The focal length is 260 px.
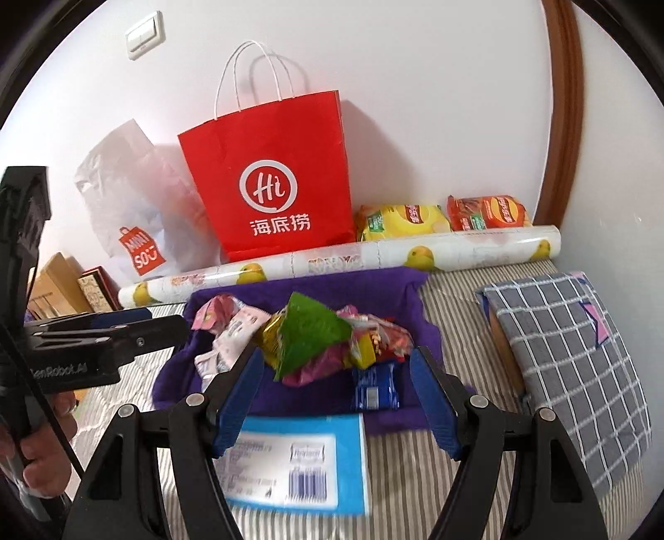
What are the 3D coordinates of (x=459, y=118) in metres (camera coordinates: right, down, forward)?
(0.221, -0.296, 0.352)

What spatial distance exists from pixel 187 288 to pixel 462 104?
0.57 metres

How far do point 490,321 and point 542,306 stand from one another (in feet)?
0.28

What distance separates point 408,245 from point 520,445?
32.0 cm

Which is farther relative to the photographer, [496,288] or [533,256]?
[533,256]

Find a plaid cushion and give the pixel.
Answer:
(573, 353)

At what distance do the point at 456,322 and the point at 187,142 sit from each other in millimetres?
447

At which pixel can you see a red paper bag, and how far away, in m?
[274,187], 0.332 m

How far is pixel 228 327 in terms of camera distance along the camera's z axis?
283mm

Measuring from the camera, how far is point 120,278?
0.51 metres

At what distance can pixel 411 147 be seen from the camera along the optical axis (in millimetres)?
400

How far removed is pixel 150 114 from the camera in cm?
31.0

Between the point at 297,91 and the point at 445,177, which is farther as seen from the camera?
the point at 445,177

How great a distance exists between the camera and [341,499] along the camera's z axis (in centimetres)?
14.0

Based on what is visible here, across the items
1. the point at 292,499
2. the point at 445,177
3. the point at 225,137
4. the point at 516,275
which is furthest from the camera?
the point at 445,177

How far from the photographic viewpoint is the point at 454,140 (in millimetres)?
385

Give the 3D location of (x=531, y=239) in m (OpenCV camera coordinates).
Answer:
(0.332, -0.073, 0.338)

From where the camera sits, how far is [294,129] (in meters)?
0.28

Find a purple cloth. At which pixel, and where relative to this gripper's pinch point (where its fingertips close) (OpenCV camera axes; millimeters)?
(399, 299), offset (80, -14, 198)

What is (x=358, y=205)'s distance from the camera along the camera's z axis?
48.0 cm

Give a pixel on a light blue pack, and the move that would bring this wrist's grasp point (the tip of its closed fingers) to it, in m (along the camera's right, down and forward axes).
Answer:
(299, 457), offset (-0.031, 0.103, 0.038)
